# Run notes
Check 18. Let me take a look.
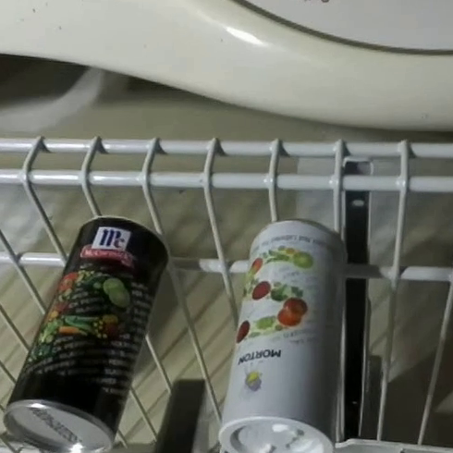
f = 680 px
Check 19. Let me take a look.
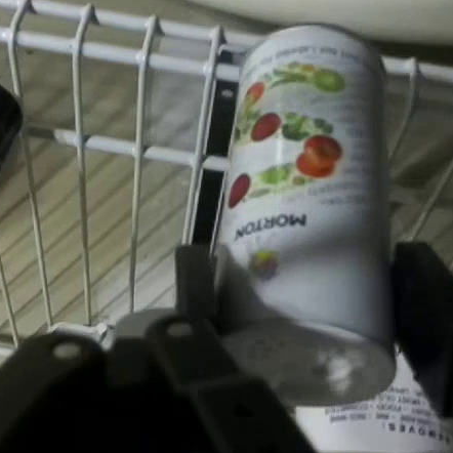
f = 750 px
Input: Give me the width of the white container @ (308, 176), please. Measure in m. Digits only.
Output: 0.039
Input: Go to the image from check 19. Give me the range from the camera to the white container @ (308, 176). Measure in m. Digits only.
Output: 0.169
